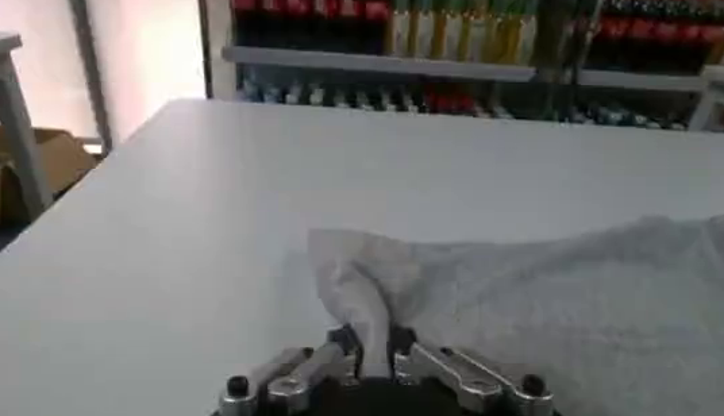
Question: What's the camera depth reading for point (496, 107)? Answer in a sentence.
Answer: From the viewpoint of this photo, point (496, 107) is 149 cm away.

Question: I want to know how far point (596, 57) is from the camera. Tell me briefly.
Answer: The photo places point (596, 57) at a depth of 136 cm.

Question: is point (97, 60) behind point (649, 381) depth-wise
Answer: yes

Question: Guess how far point (284, 205) is from the lens. Tell me briefly.
Answer: Point (284, 205) is at a depth of 36 cm.

Question: What depth does the camera see point (150, 178) at? Answer in a sentence.
Answer: From the viewpoint of this photo, point (150, 178) is 38 cm away.

Question: What's the spatial distance between point (284, 205) and point (476, 34)? Tell me briefly.
Answer: Between point (284, 205) and point (476, 34), the distance is 110 cm.

Question: In three-dimensional space, how far apart are point (97, 60) and point (150, 178)? Tell me briefly.
Answer: The estimated distance from point (150, 178) to point (97, 60) is 174 cm.

